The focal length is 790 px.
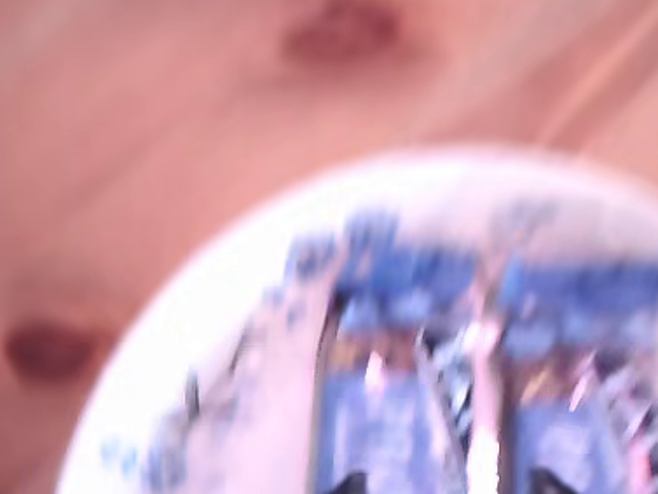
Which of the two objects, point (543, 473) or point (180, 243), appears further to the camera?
point (180, 243)

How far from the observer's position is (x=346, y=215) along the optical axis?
0.676 ft

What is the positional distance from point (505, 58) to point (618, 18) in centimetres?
4.2

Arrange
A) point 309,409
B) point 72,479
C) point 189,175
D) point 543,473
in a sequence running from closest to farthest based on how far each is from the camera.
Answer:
point 543,473
point 72,479
point 309,409
point 189,175

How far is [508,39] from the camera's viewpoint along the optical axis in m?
0.259

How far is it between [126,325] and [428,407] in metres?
0.091

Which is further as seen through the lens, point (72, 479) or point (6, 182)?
point (6, 182)

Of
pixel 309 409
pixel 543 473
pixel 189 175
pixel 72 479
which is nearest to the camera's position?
pixel 543 473

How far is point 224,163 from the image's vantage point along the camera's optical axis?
0.809 feet

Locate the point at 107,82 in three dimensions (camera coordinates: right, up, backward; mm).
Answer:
(-66, 49, -257)

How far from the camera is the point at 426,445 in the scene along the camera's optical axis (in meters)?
0.185

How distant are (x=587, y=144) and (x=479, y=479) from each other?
0.117 m

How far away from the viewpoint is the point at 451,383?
0.193m

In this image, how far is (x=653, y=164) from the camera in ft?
0.794

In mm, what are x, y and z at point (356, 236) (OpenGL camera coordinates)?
(7, 3, -208)

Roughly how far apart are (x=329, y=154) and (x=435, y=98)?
0.127ft

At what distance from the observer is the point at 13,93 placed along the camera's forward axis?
0.257 meters

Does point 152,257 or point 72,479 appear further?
point 152,257

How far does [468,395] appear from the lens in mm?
192

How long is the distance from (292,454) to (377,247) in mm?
59

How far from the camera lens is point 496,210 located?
208 mm

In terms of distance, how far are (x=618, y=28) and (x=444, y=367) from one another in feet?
0.453

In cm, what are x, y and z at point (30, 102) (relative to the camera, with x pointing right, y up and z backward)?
(-8.8, 4.2, -25.6)
